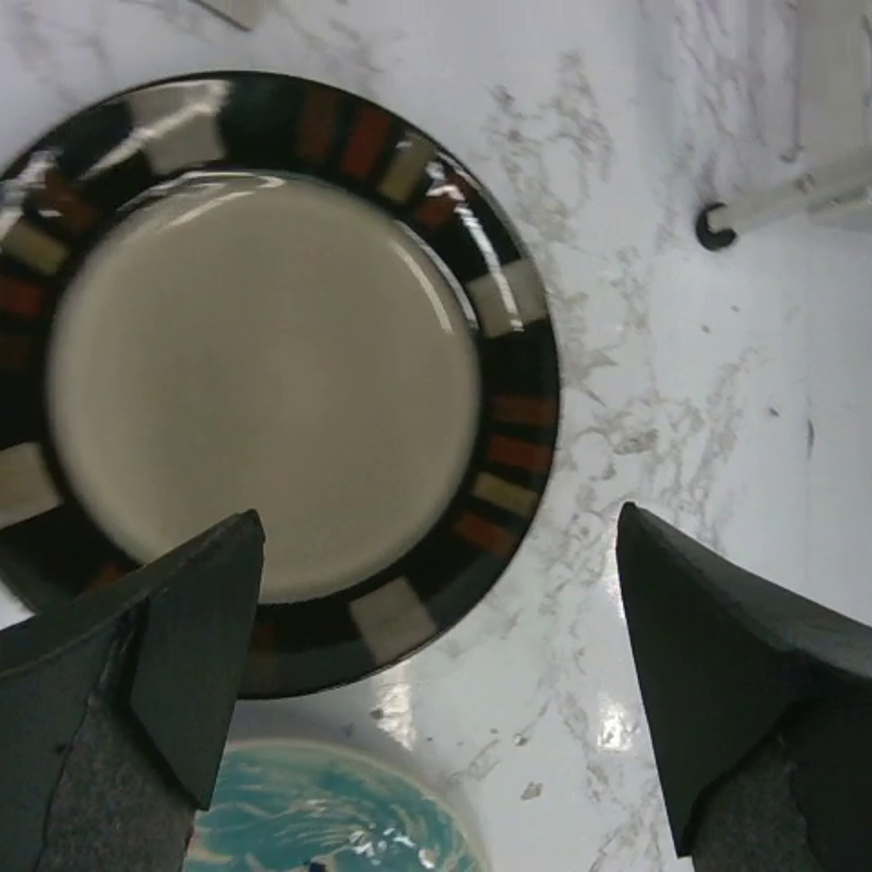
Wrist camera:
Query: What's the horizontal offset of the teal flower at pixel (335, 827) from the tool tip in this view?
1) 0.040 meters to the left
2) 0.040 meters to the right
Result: 1
